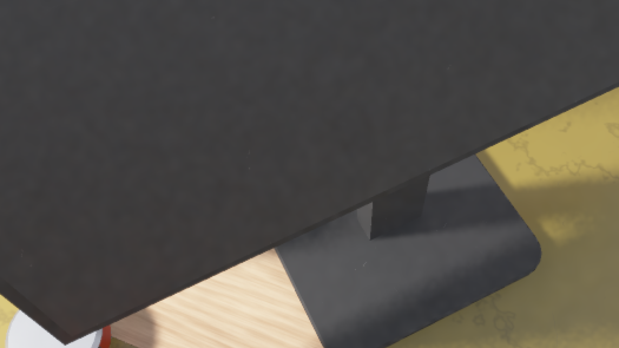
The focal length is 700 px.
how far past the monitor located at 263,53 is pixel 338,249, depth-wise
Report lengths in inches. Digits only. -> 12.3
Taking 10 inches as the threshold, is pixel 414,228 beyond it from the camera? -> Yes.
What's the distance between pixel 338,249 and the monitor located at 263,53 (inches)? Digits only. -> 13.4
